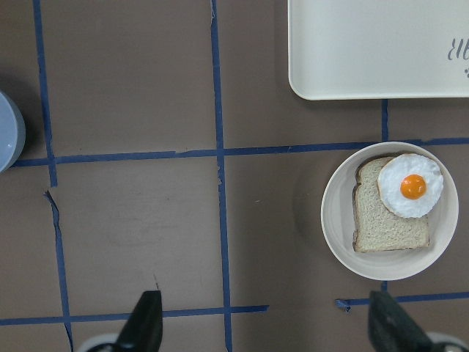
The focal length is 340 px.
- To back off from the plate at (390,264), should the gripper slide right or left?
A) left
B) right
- A)
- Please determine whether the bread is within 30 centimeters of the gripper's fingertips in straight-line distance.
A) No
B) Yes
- A)
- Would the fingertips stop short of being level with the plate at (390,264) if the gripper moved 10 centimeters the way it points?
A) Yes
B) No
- A)
